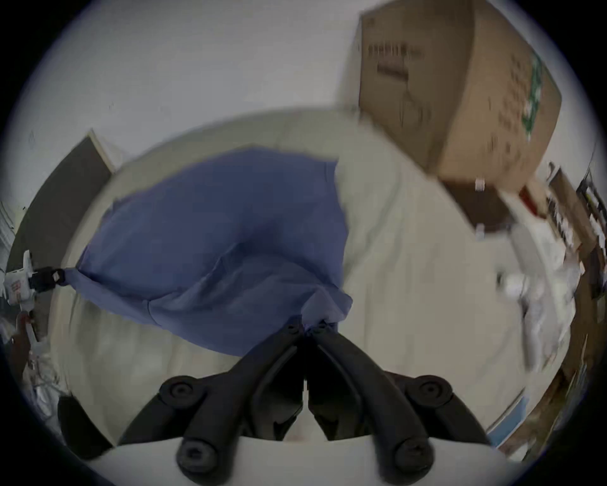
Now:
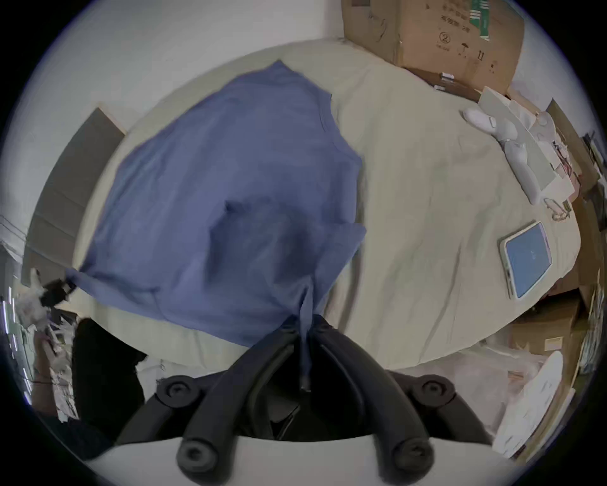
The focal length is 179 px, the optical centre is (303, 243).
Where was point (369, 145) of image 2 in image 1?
[415, 356]
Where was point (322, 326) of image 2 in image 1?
on the gripper
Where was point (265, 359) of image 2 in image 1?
on the gripper
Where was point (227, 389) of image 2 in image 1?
on the gripper
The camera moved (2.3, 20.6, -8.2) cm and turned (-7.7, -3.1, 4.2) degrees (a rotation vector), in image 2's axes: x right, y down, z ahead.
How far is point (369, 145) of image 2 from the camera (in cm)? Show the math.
Same point in image 1: (415, 356)
Lens distortion: too large to triangulate
Depth ≈ 20.5 cm
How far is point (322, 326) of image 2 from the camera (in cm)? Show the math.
Same point in image 1: it moves with the camera, so can't triangulate
Depth ≈ 8.8 cm
